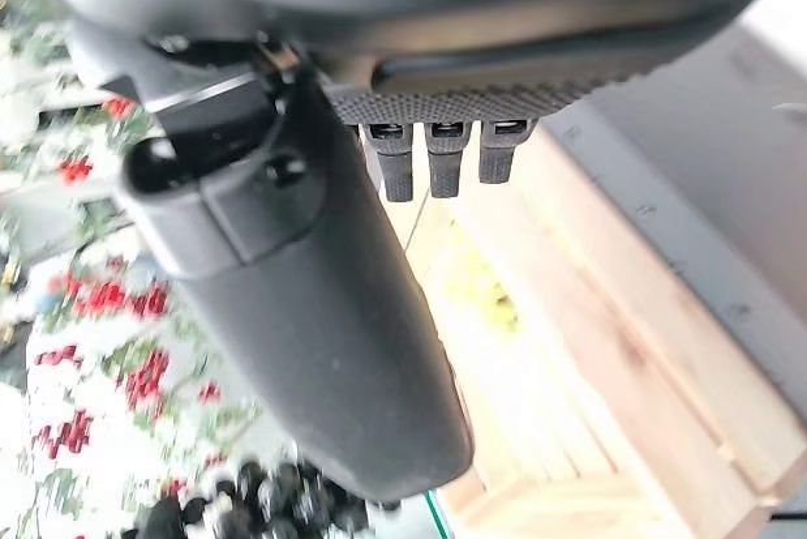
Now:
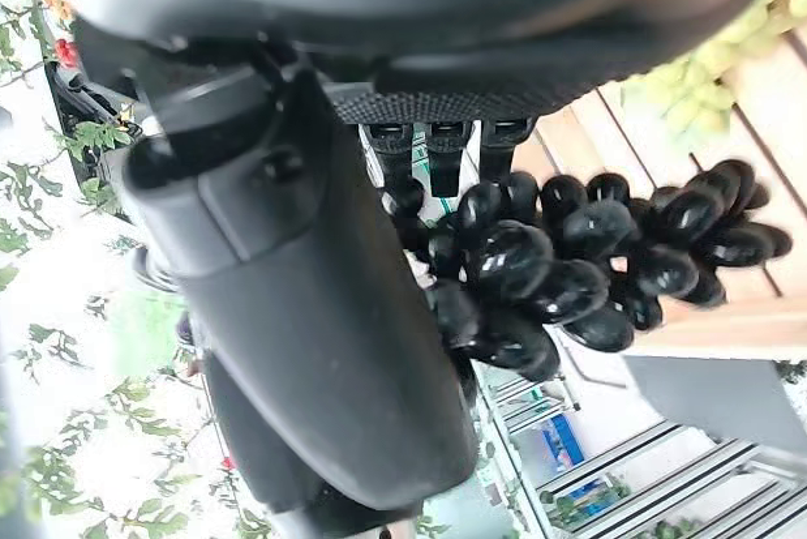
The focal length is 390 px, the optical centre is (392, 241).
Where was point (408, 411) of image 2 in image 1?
on the gripper
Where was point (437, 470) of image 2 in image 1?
on the gripper
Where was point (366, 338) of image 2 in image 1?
on the gripper
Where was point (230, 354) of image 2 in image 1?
on the gripper
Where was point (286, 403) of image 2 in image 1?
on the gripper
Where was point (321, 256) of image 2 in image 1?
on the gripper
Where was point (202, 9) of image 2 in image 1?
on the gripper
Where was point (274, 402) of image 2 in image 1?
on the gripper
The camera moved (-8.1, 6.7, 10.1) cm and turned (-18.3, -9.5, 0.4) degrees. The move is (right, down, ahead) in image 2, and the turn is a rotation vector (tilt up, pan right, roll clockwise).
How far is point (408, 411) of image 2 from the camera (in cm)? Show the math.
In image 1: it moves with the camera, so can't triangulate
Depth ≈ 7.7 cm
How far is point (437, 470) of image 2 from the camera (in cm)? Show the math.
In image 1: it moves with the camera, so can't triangulate
Depth ≈ 8.8 cm
